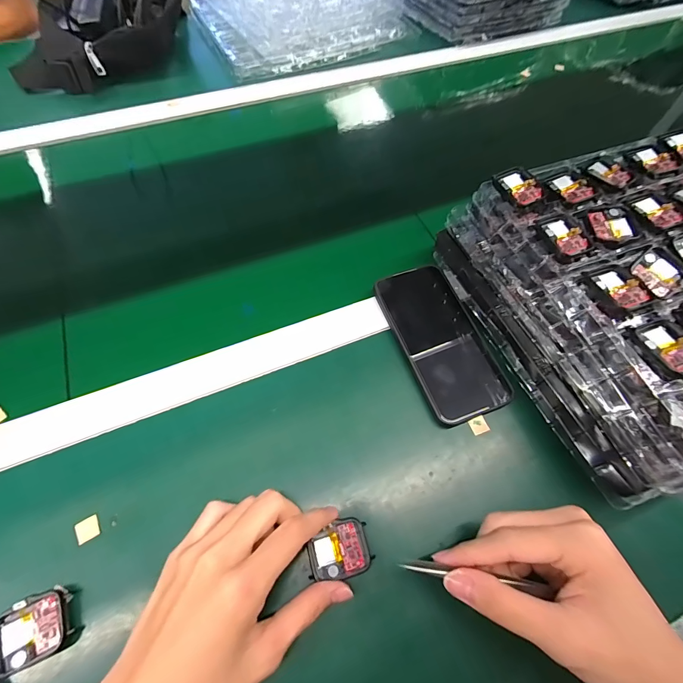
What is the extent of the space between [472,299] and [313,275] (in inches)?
9.01

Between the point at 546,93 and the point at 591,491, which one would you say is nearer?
the point at 591,491

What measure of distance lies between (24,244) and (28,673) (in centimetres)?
114.6

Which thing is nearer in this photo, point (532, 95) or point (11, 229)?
point (11, 229)

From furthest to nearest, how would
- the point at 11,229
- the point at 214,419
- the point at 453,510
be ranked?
the point at 11,229, the point at 214,419, the point at 453,510

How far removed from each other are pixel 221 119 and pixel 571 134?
1336 millimetres

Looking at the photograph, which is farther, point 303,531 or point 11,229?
point 11,229

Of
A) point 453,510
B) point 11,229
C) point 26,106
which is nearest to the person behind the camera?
point 453,510

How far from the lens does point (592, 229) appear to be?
311mm

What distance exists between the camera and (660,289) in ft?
0.942

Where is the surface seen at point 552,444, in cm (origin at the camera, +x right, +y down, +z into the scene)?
(18.9, 9.3, 32.4)

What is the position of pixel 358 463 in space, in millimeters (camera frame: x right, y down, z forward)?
(15, 105, 310)

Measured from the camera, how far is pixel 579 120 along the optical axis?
130.5cm

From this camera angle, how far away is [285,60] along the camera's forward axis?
561 millimetres

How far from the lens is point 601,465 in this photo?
276 mm

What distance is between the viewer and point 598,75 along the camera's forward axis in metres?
1.145

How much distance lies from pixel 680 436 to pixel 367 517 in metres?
0.222

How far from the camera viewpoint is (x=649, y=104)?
1.053m

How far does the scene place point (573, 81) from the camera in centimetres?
122.9

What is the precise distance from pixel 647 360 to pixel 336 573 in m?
0.265

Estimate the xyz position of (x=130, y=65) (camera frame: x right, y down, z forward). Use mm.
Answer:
(-343, -449, 588)

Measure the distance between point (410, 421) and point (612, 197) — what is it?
0.916 feet

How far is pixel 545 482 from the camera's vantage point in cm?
31.0
